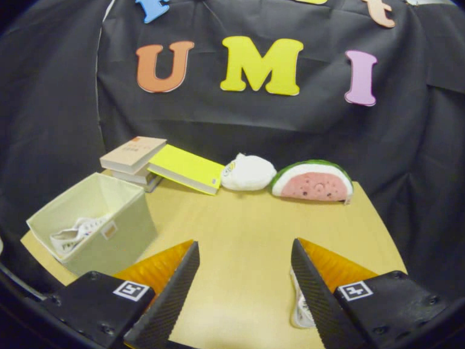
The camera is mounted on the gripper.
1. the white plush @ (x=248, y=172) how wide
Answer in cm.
19.9cm
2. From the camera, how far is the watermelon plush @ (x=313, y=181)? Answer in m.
0.637m
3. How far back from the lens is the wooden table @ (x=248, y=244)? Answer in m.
0.464m
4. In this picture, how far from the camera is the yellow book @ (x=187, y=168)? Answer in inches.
27.1in
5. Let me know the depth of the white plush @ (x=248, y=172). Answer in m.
0.674m
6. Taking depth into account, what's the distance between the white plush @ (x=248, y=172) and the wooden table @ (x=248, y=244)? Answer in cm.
29.1cm
